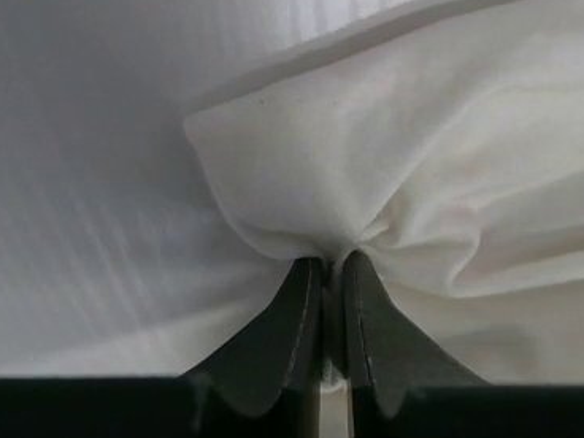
i need the depth for the point at <105, 73>
Answer in centimeters. Just the number.
=> 10.3
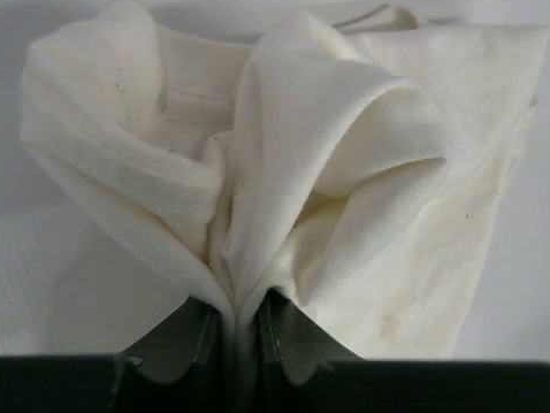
i need the depth for the point at <382, 406>
Answer in centimeters. Just the number.
=> 3.2
